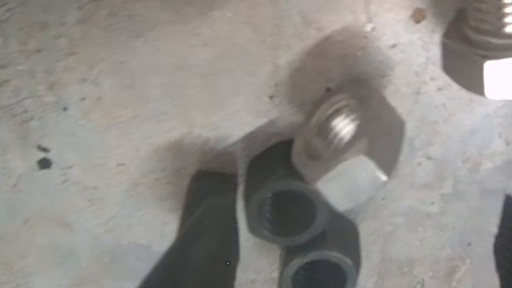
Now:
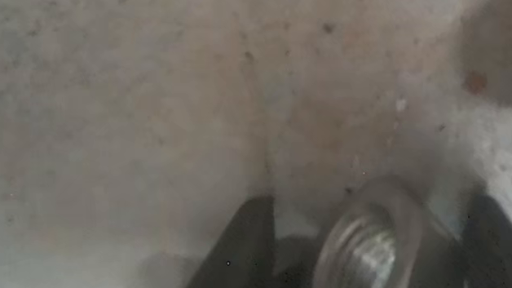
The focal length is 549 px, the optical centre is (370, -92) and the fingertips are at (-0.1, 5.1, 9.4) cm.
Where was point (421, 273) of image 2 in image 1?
[379, 127]
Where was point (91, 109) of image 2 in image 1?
[160, 16]
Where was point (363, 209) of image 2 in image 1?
[340, 96]
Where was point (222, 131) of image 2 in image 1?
[248, 39]
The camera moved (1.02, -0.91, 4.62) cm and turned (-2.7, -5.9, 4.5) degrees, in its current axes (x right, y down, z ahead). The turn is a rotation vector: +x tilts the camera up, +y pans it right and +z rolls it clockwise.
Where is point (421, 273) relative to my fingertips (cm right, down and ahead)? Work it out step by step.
Match in image 1: (379, 127)
Lens distortion: small
Without the rotation = (379, 127) rotated by (2.7, 5.9, -4.5) degrees = (451, 96)
Shift in y = 96 − 273 = -177 px
Pixels from centre = 96 − (-92) = 188 px
Depth = (focal length × move down − pixels from centre × move ahead) ÷ shift = (549 × (-0.91) − 188 × 4.62) ÷ (-177) = (-499.59 − 868.56) ÷ (-177) = -1368.15 ÷ (-177) = 7.7 cm
Right of the camera ≈ 0.7 cm
Down from the camera ≈ 4.8 cm
From the fingertips = (right, down, depth) − fingertips = (0.7, 4.8, 7.7) − (-0.1, 5.1, 9.4) = (0.8, -0.3, -1.7) cm
Between the fingers? maybe
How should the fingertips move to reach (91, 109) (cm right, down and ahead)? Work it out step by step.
Match in image 1: (160, 16)
Lens distortion: small
Without the rotation = (160, 16) rotated by (2.7, 5.9, -4.5) degrees = (232, 0)
Shift in x = 232 − 91 = 141 px
Pixels from centre = 232 − 370 = -138 px
Depth = (focal length × move right − pixels from centre × move ahead) ÷ shift = (549 × 1.02 − (-138) × 4.62) ÷ 141 = (559.98 − (-637.56)) ÷ 141 = 1197.54 ÷ 141 = 8.5 cm
Right of the camera ≈ -4.3 cm
Down from the camera ≈ 2.9 cm
From the fingertips = (right, down, depth) − fingertips = (-4.3, 2.9, 8.5) − (-0.1, 5.1, 9.4) = (-4.2, -2.2, -0.9) cm
Between the fingers? no
